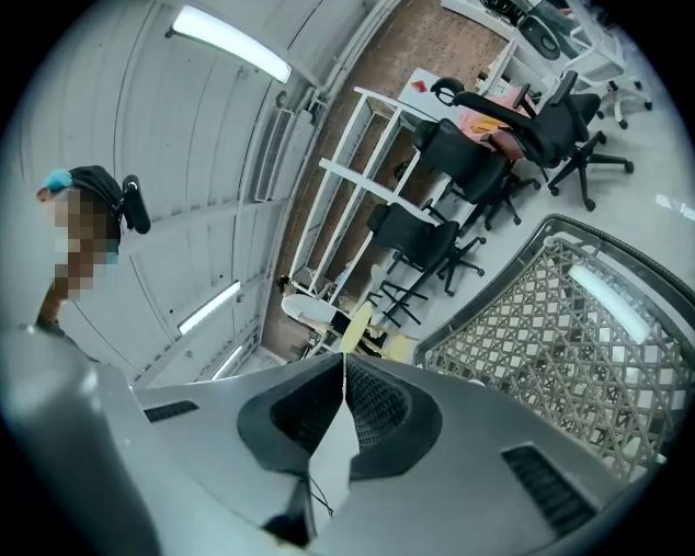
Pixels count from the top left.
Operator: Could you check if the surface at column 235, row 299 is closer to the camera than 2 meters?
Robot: No
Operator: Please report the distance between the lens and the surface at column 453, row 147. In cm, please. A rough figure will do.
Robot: ~109 centimeters
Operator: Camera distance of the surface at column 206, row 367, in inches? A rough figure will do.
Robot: ~116 inches
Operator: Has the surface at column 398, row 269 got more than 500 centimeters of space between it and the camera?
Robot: No
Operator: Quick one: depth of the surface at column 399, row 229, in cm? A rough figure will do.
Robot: ~161 centimeters
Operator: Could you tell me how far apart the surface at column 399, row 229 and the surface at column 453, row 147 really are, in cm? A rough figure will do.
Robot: ~94 centimeters
